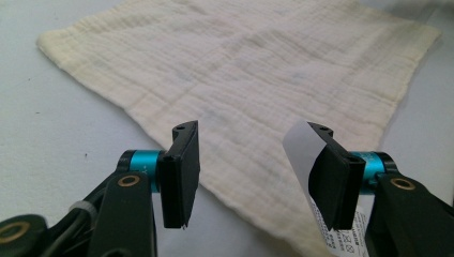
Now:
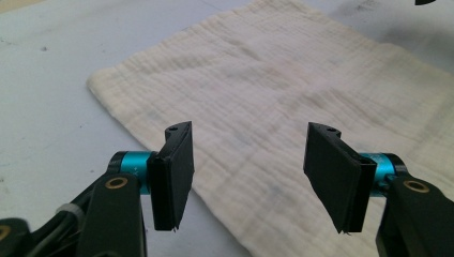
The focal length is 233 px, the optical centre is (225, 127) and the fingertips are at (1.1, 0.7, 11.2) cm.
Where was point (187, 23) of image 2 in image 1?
out of view
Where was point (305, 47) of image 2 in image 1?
[253, 2]
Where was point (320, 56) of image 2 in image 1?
[267, 8]
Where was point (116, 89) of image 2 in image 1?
[65, 46]
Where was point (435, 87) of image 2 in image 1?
[375, 25]
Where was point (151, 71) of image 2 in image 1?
[101, 30]
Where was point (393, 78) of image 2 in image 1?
[336, 21]
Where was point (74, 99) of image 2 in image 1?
[22, 55]
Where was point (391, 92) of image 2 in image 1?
[332, 32]
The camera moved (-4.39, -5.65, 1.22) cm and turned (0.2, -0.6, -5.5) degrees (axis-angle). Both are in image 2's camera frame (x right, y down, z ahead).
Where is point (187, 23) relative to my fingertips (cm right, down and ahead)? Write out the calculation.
In image 1: out of view, so can't triangulate
Depth by eye: about 28.5 cm
Right of the camera: about -4.7 cm
Down from the camera: about -12.9 cm
Offset = (right, down, depth) - fingertips = (-4.7, -12.9, 28.5) - (1.1, 0.7, 11.2) = (-5.8, -13.6, 17.3) cm
Would the fingertips close on that exact spot? no
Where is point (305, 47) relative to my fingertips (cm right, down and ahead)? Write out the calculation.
In image 1: (253, 2)
Lens distortion: small
Corrected for the turn = (253, 2) rotated by (-0.2, 0.6, 5.5) degrees = (267, 6)
Disparity in y = 6 - 47 = -41 px
Pixels from centre = 6 - 127 = -121 px
Depth = (focal length * move down - pixels from centre * move ahead) / disparity = (233 * (-5.65) - (-121) * 1.22) / (-41) = (-1316.45 - (-147.62)) / (-41) = -1168.83 / (-41) = 28.5 cm
Right of the camera = (x - centre x) * depth / focal length = (305 - 225) * 28.5 / 233 = 9.8 cm
Down from the camera = (y - centre y) * depth / focal length = (47 - 127) * 28.5 / 233 = -9.8 cm
Offset = (right, down, depth) - fingertips = (9.8, -9.8, 28.5) - (1.1, 0.7, 11.2) = (8.7, -10.5, 17.3) cm
Would the fingertips close on that exact spot? no
